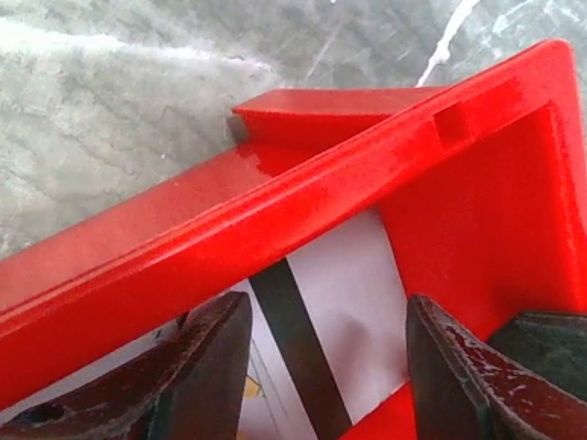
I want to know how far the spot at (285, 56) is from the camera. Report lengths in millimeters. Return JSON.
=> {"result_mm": 169}
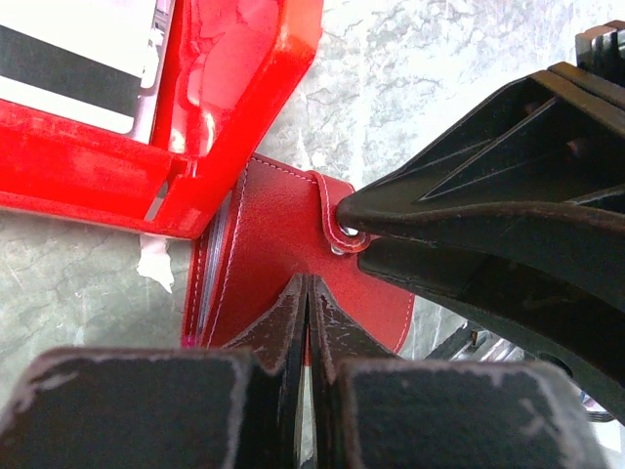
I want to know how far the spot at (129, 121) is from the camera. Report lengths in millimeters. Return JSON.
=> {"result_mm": 117}
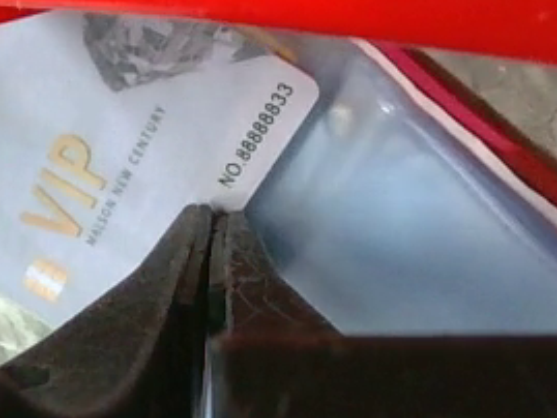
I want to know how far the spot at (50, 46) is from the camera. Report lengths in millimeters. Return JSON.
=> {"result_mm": 143}
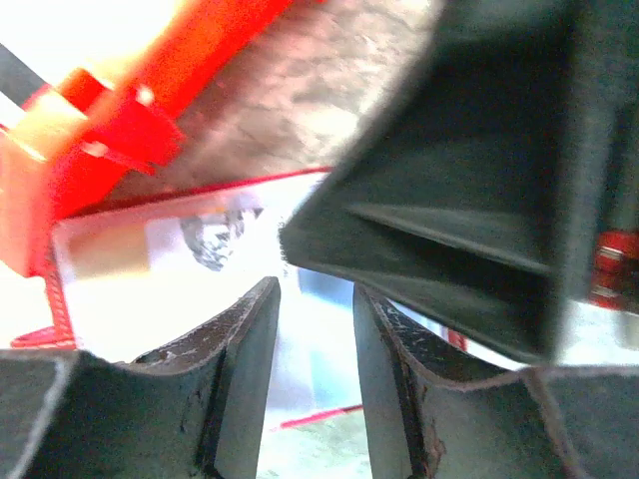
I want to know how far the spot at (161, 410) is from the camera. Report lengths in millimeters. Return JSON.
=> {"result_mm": 48}
